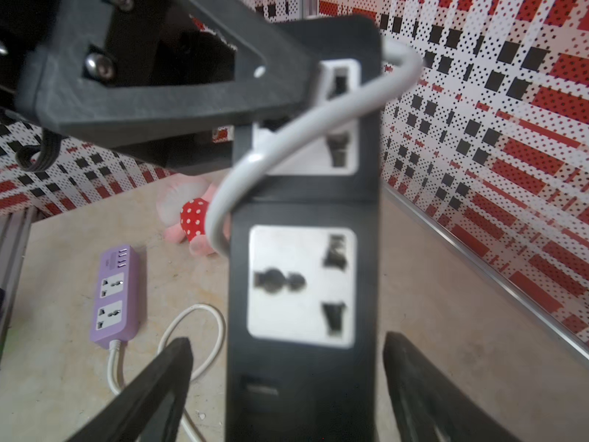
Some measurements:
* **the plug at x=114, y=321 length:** 0.154 m
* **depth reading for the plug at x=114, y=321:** 0.358 m
